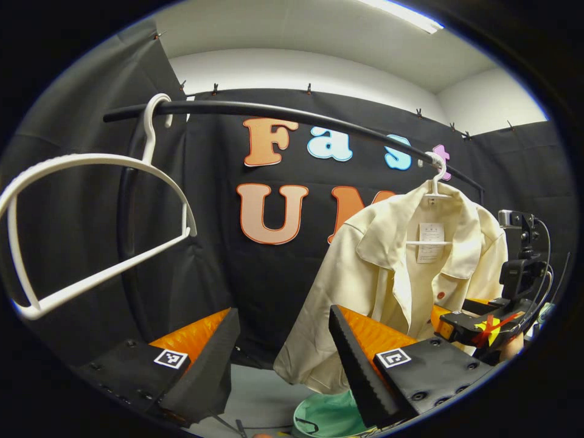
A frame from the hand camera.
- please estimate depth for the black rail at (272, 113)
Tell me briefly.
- Approximately 0.202 meters.
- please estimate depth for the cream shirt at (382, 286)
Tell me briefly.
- Approximately 0.294 meters.
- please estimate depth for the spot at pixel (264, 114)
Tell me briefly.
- Approximately 0.199 meters.
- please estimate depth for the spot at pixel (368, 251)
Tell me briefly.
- Approximately 0.313 meters.
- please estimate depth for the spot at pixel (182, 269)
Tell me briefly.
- Approximately 0.780 meters.
